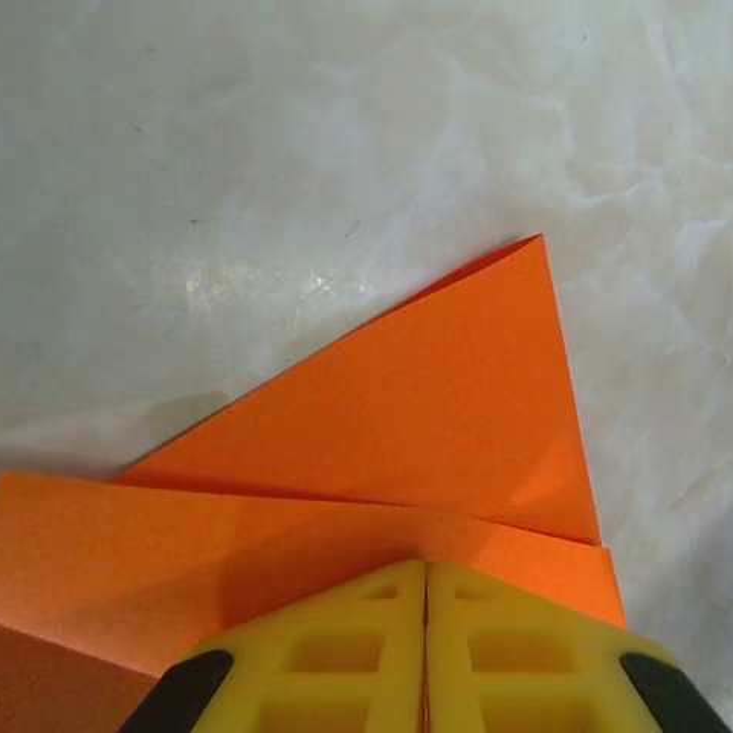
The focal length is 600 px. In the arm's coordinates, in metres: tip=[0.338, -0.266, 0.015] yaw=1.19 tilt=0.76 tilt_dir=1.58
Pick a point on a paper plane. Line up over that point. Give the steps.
Paper plane: pixel (399, 443)
Going straight down, the gripper lands at: (418, 586)
Offset right in the image ≈ -0.006 m
Offset up in the image ≈ 0.026 m
Image right, in the arm's axes = (cos(yaw), sin(yaw)) = (cos(1.19), sin(1.19)) = (0.372, 0.928)
Image up, in the arm's axes = (-sin(yaw), cos(yaw)) = (-0.928, 0.372)
Move = offset right × image right + offset up × image up = -0.006 × (0.372, 0.928) + 0.026 × (-0.928, 0.372) = (-0.026, 0.004) m
Goal = tip + move = (0.338, -0.266) + (-0.026, 0.004) = (0.312, -0.262) m
Distance to move = √((-0.026)² + 0.004²) = 0.026 m
Lined up to begin with (within 0.02 m)? 0.026 ≥ 0.02, so no
